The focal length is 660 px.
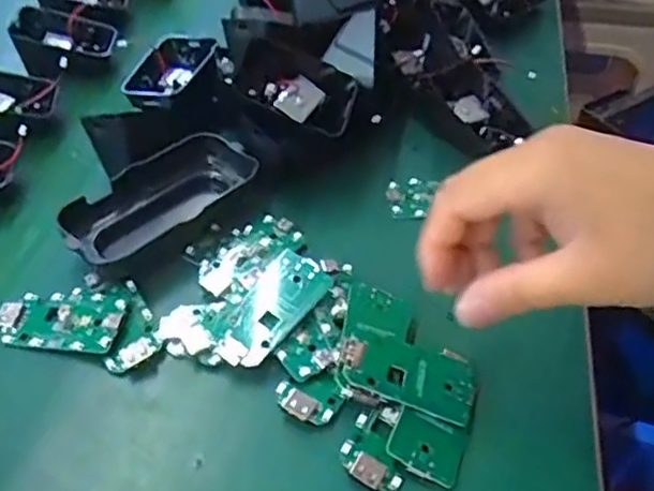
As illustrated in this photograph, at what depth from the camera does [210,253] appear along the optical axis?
362 millimetres

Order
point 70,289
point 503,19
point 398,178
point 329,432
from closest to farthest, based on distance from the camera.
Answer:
point 329,432 → point 70,289 → point 398,178 → point 503,19

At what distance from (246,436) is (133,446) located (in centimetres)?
5.0

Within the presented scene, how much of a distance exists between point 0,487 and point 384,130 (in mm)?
287

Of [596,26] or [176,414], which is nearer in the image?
[176,414]

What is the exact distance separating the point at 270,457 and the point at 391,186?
0.186 m

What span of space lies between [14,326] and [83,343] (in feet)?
0.133

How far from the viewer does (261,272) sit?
1.104ft

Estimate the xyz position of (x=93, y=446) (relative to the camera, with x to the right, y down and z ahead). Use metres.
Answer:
(-0.103, 0.089, 0.292)

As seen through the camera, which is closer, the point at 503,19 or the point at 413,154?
the point at 413,154

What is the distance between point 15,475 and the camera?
285 millimetres

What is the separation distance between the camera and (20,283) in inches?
14.07

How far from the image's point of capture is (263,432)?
0.291 metres

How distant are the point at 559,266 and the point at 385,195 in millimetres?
168

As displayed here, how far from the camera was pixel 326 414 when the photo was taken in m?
0.297

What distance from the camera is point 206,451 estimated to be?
11.27 inches

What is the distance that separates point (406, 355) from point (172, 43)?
0.276 m

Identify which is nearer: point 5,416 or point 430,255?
point 430,255

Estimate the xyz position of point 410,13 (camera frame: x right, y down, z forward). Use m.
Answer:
(0.059, -0.164, 0.466)

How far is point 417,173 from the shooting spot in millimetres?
413

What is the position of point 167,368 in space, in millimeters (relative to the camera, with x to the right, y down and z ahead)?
(-76, 59, 316)

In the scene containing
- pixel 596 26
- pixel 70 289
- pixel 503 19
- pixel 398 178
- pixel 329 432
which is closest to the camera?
pixel 329 432

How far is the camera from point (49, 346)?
12.44 inches
